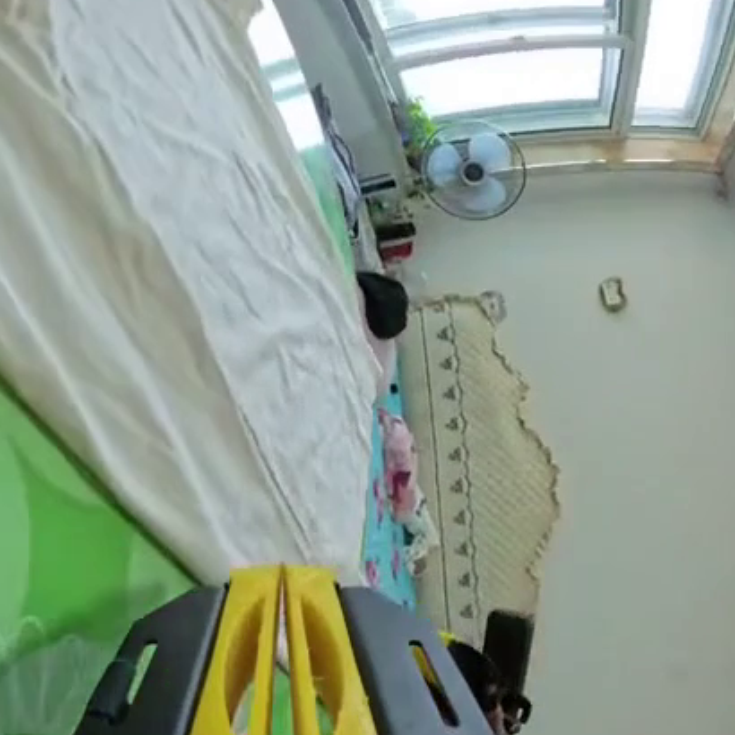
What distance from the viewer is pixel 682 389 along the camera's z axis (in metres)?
2.25

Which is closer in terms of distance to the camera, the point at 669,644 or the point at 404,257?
the point at 669,644

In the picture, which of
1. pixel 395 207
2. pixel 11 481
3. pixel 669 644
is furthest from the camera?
pixel 395 207

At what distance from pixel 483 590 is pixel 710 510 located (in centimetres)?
116.8

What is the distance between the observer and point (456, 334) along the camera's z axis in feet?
7.91

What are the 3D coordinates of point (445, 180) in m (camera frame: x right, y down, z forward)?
(0.313, -0.742, 2.014)

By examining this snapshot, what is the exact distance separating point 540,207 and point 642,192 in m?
0.58

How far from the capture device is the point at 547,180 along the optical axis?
8.684 ft

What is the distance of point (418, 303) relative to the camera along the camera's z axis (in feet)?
8.14

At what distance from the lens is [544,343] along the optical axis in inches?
95.20

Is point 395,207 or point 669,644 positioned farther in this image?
point 395,207

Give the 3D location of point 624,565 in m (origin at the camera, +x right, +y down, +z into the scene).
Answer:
(1.185, 0.766, 2.037)

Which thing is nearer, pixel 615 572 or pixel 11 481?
pixel 11 481

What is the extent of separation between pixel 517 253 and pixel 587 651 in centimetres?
187.8

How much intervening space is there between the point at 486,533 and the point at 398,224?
5.085 feet

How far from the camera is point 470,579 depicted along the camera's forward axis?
204.4 centimetres

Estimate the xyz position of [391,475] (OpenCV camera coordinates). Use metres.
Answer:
(0.088, 0.374, 1.783)

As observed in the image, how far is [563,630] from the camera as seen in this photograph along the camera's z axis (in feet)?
6.52

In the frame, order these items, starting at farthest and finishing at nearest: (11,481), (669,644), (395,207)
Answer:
(395,207), (669,644), (11,481)

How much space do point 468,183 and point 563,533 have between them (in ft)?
4.85

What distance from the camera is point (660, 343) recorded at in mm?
2332

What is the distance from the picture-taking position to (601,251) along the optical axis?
2503 millimetres

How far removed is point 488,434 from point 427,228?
1104mm
